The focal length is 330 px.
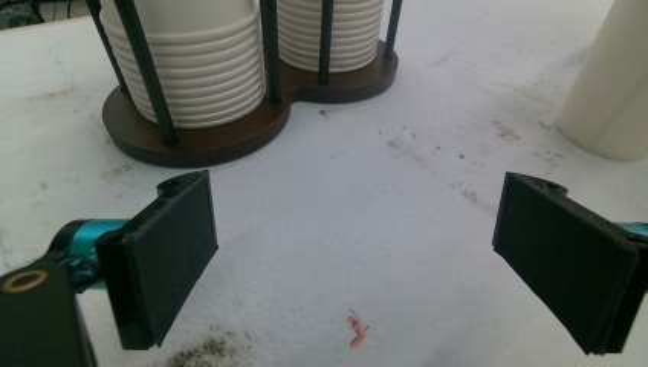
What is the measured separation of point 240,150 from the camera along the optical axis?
17.6 centimetres

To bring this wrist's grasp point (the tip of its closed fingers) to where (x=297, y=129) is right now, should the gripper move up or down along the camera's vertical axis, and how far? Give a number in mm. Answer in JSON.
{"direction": "up", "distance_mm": 40}

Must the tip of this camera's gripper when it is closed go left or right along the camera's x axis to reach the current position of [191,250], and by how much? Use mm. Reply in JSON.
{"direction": "left", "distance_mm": 43}

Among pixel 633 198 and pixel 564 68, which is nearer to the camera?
pixel 633 198

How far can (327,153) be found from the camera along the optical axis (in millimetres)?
185

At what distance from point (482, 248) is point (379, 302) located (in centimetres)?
5.5

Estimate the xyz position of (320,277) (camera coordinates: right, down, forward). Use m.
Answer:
(-0.002, 0.037, 0.131)

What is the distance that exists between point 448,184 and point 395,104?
76 millimetres

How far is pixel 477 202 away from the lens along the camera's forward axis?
0.164 meters

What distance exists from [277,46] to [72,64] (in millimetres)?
172

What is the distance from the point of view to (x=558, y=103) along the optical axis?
238 millimetres

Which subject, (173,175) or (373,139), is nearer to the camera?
(173,175)

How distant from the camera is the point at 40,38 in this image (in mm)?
267

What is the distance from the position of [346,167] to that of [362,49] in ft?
0.317

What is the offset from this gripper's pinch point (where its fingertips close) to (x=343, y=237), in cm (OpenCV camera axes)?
(-0.1, 1.6, 3.2)

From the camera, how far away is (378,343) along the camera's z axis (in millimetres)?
115

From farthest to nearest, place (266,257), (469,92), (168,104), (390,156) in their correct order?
(469,92)
(390,156)
(168,104)
(266,257)

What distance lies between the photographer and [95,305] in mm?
115

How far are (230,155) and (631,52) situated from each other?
0.683 feet

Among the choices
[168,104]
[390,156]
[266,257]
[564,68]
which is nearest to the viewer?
[266,257]

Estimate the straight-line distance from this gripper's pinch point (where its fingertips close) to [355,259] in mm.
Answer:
34

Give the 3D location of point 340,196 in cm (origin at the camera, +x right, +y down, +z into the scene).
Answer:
(0.8, 0.6, 16.2)

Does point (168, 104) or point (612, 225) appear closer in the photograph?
point (612, 225)

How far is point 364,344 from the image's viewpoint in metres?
0.114

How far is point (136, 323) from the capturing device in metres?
0.062

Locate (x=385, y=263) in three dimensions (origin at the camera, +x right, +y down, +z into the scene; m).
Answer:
(0.025, 0.033, 0.137)

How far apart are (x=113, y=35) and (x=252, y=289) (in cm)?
13.1
